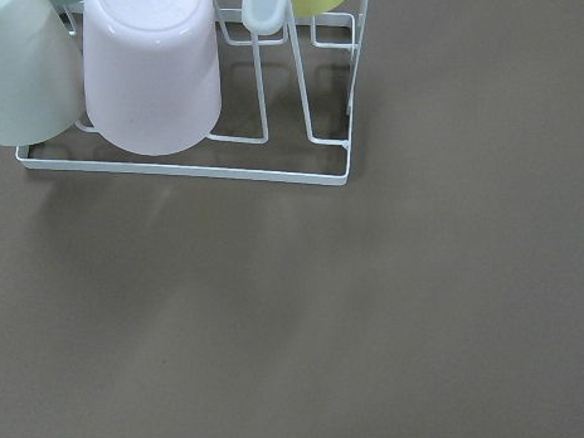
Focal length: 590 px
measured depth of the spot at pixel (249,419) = 35.6 cm.
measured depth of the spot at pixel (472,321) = 37.5 cm.
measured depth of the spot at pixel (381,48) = 43.7 cm.
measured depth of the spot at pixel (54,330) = 37.3 cm.
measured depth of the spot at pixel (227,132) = 41.6 cm.
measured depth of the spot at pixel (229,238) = 39.2 cm.
